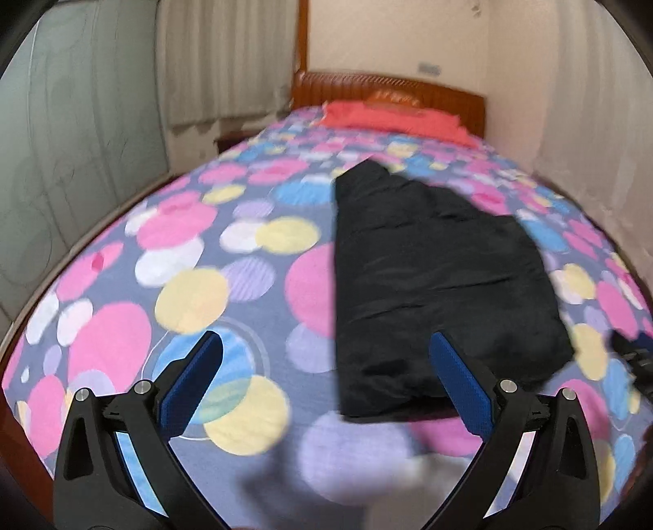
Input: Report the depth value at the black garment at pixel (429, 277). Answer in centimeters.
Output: Its depth is about 18.7 cm.
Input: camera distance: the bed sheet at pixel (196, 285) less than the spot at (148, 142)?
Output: yes
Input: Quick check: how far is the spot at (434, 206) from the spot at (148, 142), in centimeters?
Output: Approximately 242.6 cm.
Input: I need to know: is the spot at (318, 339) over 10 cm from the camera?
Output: yes
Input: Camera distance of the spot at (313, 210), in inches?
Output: Looks like 18.0 in.
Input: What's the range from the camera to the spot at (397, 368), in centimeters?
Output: Around 14.4 cm.
